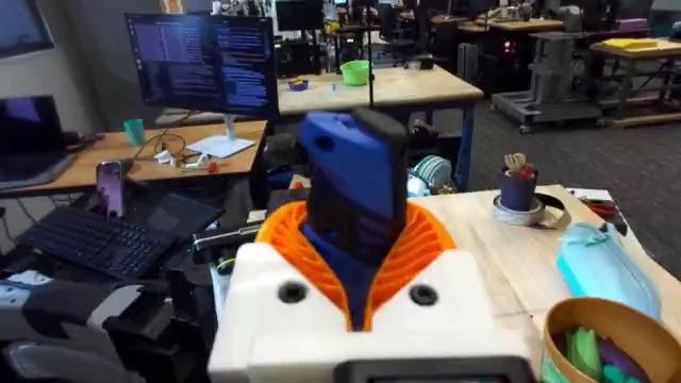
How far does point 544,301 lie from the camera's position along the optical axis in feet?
1.81

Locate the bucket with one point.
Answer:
[607, 318]
